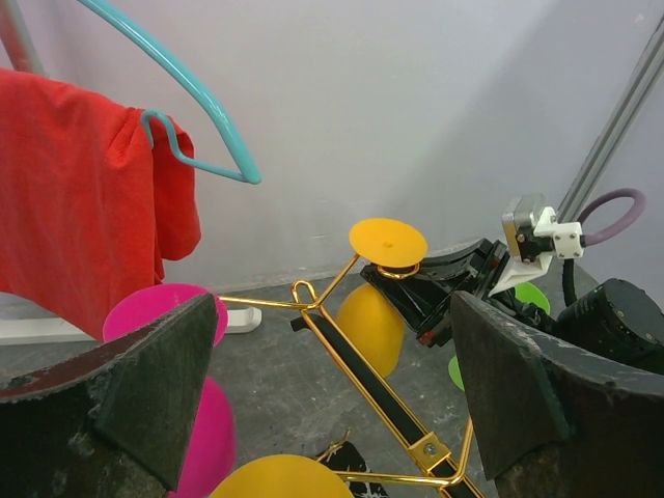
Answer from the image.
Q1. Check whether the distance from the camera to the spot at (64, 371) exceeds 3.7 cm. (yes/no)
A1. Yes.

Q2. In this picture, how far from the camera is the spot at (325, 234), in centimetres?
A2. 68 cm.

Q3. Distance of the spot at (402, 31) relative to the spot at (309, 70), in centimetres?
A3. 13 cm.

Q4. Does the camera see the spot at (38, 256) from a shorter distance than the spot at (309, 70)? (yes/no)
A4. Yes.

